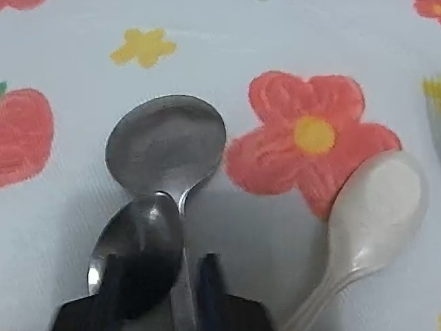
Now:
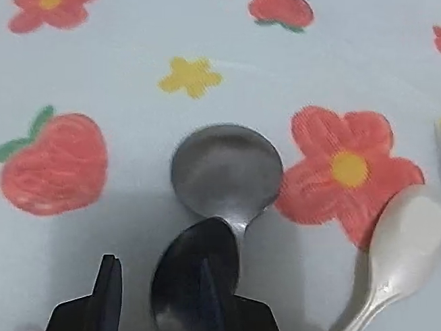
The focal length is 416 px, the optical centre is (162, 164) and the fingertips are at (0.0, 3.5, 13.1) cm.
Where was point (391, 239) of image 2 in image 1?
[358, 209]
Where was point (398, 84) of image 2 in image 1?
[371, 47]
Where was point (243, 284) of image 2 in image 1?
[188, 259]
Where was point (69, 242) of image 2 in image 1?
[11, 215]
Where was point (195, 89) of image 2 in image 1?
[147, 59]
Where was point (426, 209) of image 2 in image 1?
[399, 174]
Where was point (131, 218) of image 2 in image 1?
[72, 190]
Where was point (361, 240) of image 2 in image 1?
[324, 212]
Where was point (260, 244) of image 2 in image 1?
[208, 218]
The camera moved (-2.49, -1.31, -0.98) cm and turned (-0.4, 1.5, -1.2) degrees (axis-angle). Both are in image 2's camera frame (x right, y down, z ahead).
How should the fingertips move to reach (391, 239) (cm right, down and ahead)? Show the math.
In image 1: (358, 209)
Lens distortion: too large to triangulate
Estimated depth ≈ 13.5 cm
Right of the camera ≈ 8.4 cm
Down from the camera ≈ 2.8 cm
Offset = (right, down, depth) - fingertips = (8.4, 2.8, 13.5) - (0.0, 3.5, 13.1) = (8.4, -0.7, 0.4) cm
Would the fingertips close on that exact spot? no
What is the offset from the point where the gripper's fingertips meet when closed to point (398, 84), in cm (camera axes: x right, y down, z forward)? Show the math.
In image 1: (371, 47)
Lens distortion: too large to triangulate
Estimated depth ≈ 18.2 cm
Right of the camera ≈ 11.8 cm
Down from the camera ≈ -4.0 cm
Offset = (right, down, depth) - fingertips = (11.8, -4.0, 18.2) - (0.0, 3.5, 13.1) = (11.8, -7.5, 5.1) cm
Would the fingertips close on that exact spot? no
